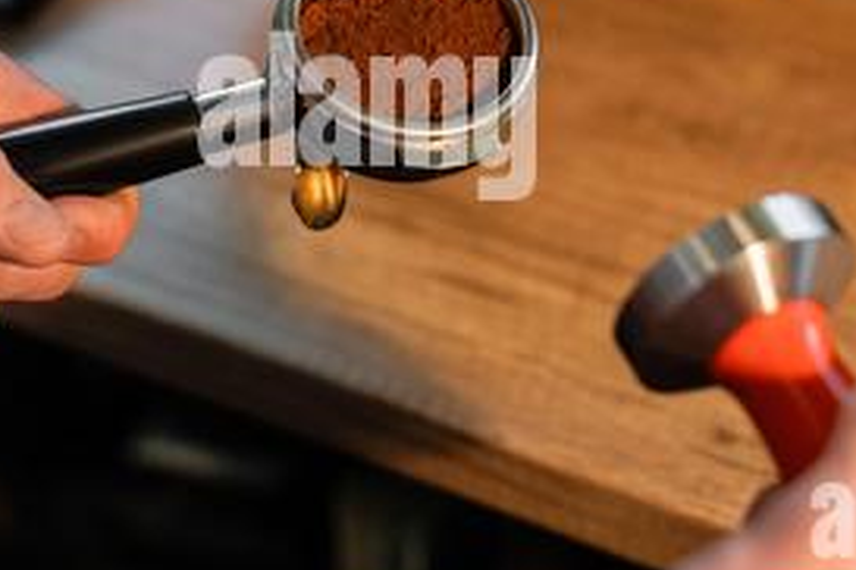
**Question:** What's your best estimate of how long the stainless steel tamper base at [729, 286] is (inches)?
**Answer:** about 2.3 inches

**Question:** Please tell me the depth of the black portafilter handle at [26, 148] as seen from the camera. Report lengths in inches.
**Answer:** about 26.5 inches

